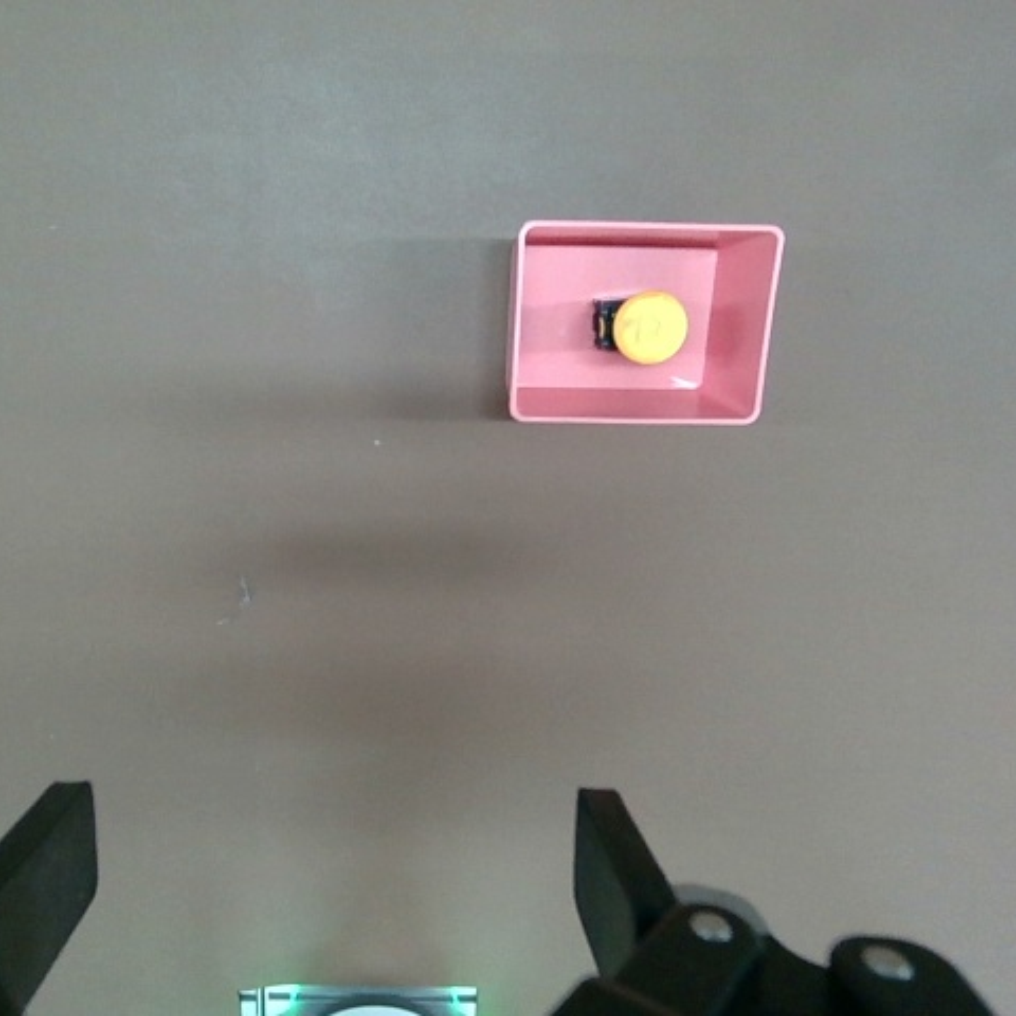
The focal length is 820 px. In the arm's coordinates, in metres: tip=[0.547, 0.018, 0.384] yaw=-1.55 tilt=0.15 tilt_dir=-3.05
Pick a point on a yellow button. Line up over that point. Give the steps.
Yellow button: pixel (652, 318)
Where the gripper would land: (367, 445)
Gap right in the picture ≈ 0.156 m
Gap up in the picture ≈ 0.084 m
Picture right, in the arm's axes = (cos(yaw), sin(yaw)) = (cos(-1.55), sin(-1.55)) = (0.021, -1.000)
Picture up, in the arm's axes = (-sin(yaw), cos(yaw)) = (1.000, 0.021)
Move = gap right * picture right + gap up * picture up = 0.156 * (0.021, -1.000) + 0.084 * (1.000, 0.021) = (0.087, -0.154) m
Target = tip + move = (0.547, 0.018) + (0.087, -0.154) = (0.634, -0.136) m
Distance to move = sqrt(0.087^2 + (-0.154)^2) = 0.177 m
Lined up before the move (within 0.02 m)? 0.177 >= 0.02, so no
